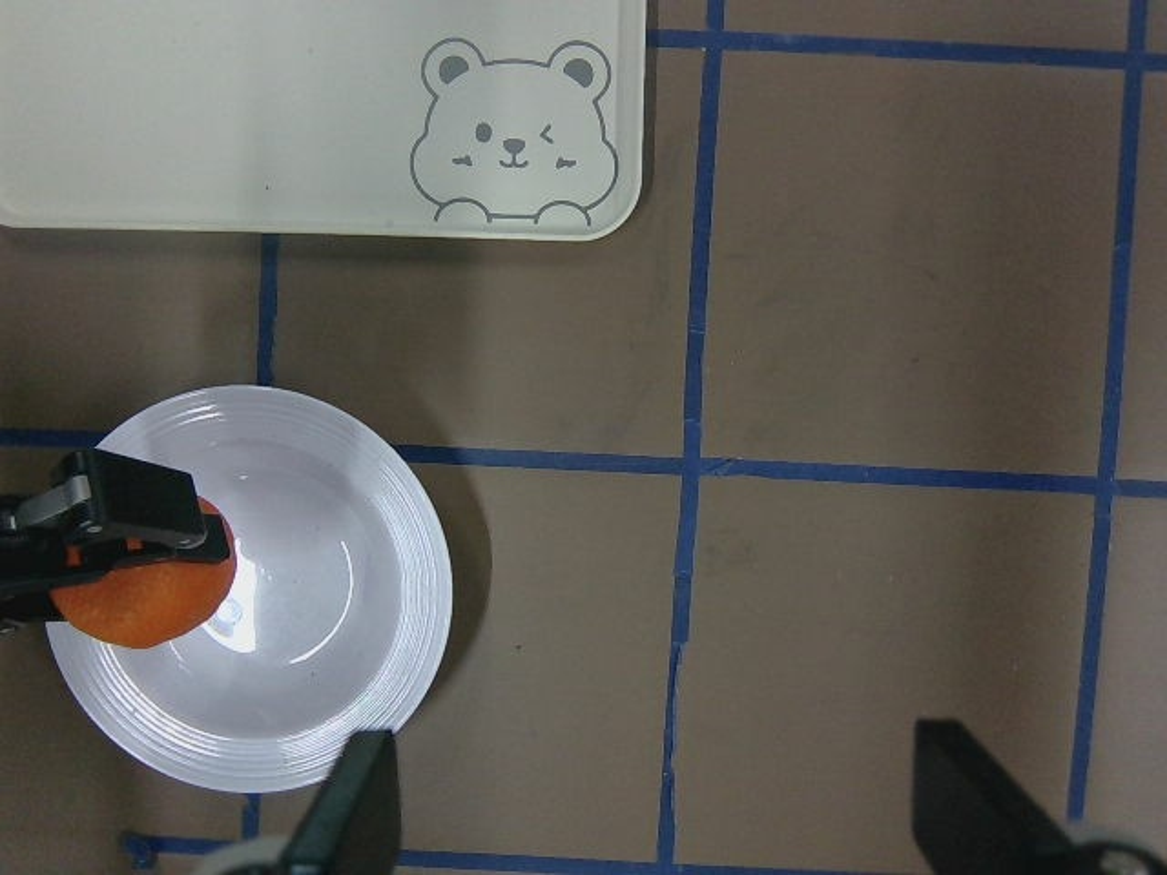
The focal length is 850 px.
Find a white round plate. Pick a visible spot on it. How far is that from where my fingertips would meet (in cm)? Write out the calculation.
Where the fingertips would meet: pixel (649, 742), depth ≈ 16.0 cm
White round plate: pixel (321, 648), depth ≈ 48.6 cm
Forward = object depth - fingertip depth = 48.6 - 16.0 = 32.6 cm
Right of the fingertips ≈ -16.4 cm
Down from the fingertips ≈ 6.3 cm
Distance = √(forward² + right² + down²) = √(32.6² + (-16.4)² + 6.3²) = 37.0 cm
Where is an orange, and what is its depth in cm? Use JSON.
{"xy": [143, 606], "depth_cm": 36.1}
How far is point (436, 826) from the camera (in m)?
0.501
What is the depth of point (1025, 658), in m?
0.492
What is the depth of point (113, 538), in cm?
34.0
